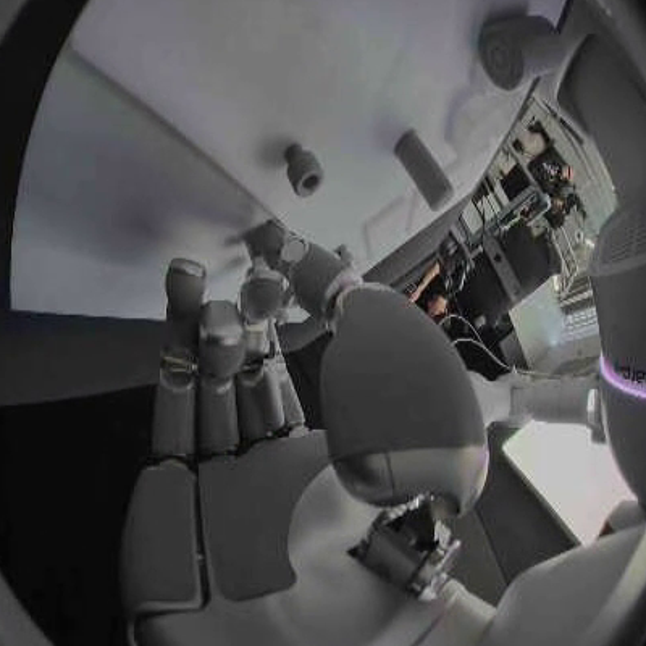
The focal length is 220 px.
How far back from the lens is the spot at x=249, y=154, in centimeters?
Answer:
6.4 cm
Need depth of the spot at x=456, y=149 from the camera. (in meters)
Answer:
0.141 m
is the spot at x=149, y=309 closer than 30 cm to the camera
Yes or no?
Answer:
Yes
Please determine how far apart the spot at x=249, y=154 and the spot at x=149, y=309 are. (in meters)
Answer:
0.114 m
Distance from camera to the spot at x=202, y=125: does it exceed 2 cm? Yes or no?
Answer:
Yes
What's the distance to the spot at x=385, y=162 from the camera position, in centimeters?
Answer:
11.4 cm
